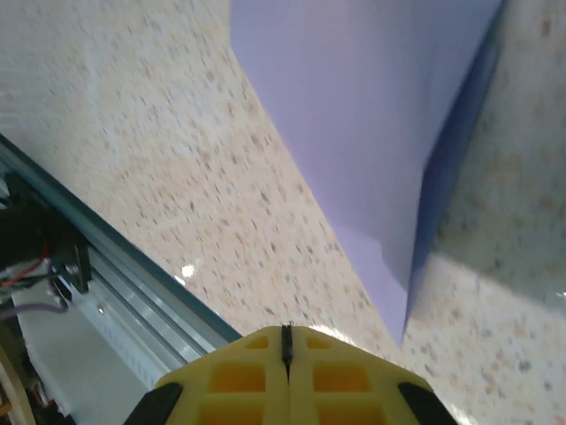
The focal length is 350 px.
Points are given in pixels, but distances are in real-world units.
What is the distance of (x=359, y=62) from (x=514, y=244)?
0.241 feet

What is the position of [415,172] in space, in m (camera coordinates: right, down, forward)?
(0.042, -0.014, 0.111)

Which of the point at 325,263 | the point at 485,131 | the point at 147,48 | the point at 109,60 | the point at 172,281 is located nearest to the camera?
the point at 485,131

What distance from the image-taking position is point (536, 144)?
89 millimetres

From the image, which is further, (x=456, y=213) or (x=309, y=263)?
(x=309, y=263)

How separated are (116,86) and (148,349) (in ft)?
0.714

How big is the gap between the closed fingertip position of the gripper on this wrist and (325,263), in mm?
58

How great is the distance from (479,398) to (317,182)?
0.315ft

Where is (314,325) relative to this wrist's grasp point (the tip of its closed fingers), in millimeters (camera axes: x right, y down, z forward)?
(13, 16, 69)

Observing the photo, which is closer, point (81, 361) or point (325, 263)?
point (325, 263)

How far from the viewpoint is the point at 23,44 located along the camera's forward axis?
0.294 m

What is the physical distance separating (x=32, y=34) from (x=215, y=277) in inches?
10.06

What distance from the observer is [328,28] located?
0.117m

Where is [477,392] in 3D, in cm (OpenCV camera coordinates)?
(6.7, 6.1, 11.9)

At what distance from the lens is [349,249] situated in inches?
5.39

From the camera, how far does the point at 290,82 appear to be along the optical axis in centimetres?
13.2

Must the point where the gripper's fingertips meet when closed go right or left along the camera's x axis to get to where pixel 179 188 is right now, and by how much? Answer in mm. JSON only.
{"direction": "left", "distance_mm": 62}

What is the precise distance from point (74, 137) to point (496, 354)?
313 mm

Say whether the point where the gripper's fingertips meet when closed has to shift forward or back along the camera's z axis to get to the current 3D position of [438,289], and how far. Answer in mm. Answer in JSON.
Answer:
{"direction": "forward", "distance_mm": 25}

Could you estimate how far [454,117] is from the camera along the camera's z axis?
0.327 ft

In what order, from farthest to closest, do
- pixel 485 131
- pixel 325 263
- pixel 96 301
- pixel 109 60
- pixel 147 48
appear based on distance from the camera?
1. pixel 96 301
2. pixel 109 60
3. pixel 147 48
4. pixel 325 263
5. pixel 485 131

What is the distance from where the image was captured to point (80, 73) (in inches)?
9.55

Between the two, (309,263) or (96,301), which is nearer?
(309,263)

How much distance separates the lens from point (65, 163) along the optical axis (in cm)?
30.8

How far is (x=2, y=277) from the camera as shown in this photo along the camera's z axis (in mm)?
367

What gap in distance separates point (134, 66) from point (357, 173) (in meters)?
0.150

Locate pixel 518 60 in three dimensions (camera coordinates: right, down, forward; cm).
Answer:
(5.9, -3.9, 8.7)
